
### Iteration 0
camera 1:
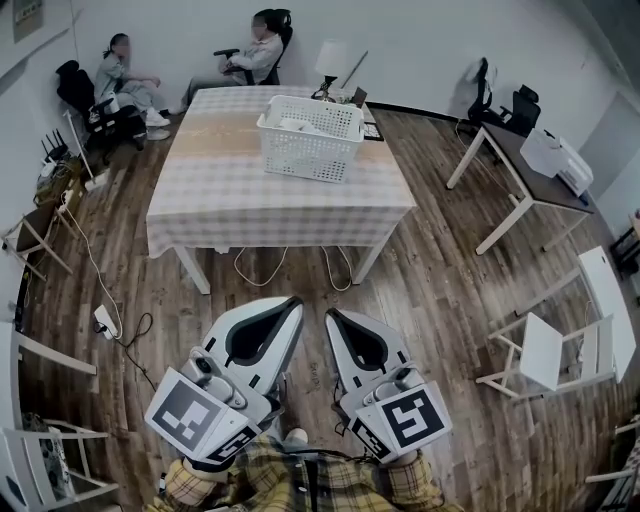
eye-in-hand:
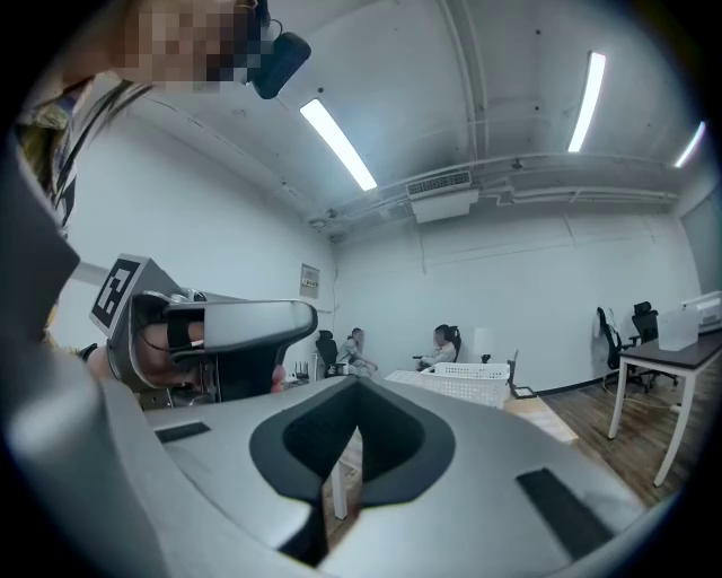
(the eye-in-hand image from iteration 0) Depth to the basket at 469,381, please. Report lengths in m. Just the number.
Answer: 0.49

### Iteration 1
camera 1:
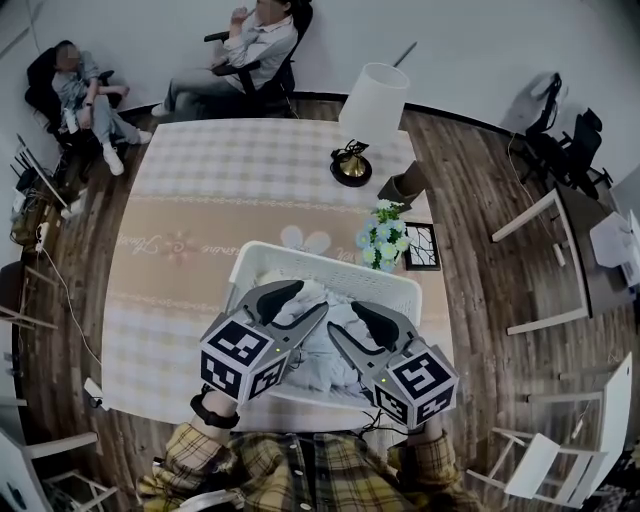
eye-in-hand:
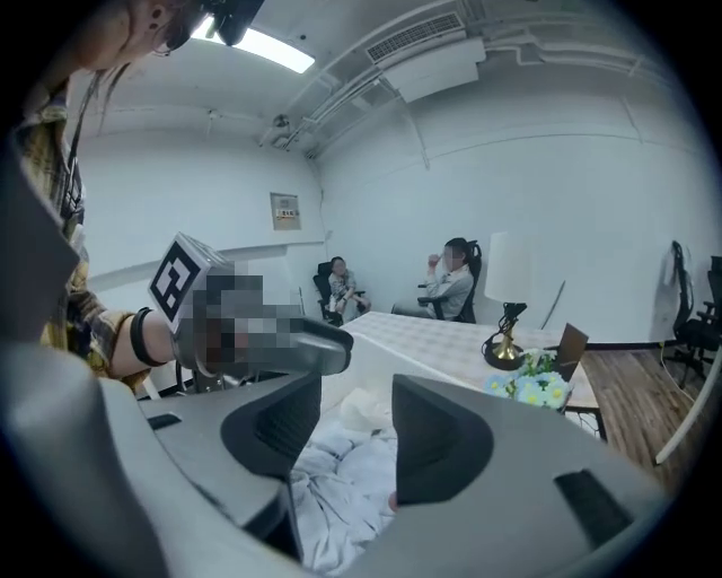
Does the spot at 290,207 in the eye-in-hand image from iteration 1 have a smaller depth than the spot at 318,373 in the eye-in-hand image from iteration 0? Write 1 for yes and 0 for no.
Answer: 1
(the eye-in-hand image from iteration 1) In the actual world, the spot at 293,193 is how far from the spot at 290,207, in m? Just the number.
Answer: 0.23
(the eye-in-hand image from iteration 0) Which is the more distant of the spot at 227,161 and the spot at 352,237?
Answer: spot at 352,237
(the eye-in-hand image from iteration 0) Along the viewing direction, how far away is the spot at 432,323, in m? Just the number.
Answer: 2.32
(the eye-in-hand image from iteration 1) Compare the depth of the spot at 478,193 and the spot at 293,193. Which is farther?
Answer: spot at 293,193
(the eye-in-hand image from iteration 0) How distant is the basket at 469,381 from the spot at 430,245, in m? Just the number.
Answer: 2.44
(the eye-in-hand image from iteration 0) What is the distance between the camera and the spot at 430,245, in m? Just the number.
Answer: 2.59
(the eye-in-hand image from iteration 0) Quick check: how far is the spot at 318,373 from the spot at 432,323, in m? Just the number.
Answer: 1.94
